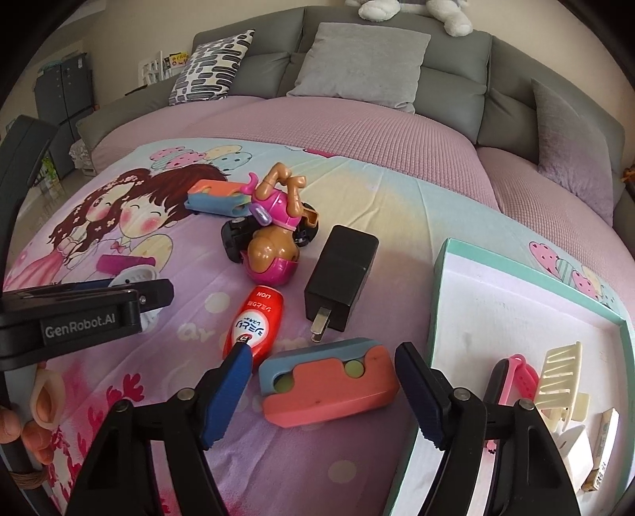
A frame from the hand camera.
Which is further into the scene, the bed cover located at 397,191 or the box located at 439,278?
The bed cover.
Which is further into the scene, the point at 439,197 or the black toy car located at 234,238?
The point at 439,197.
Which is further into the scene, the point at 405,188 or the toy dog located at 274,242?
The point at 405,188.
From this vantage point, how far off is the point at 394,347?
Its depth is about 142 mm.
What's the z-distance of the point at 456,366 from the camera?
It's about 129 mm away.
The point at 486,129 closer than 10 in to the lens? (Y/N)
N
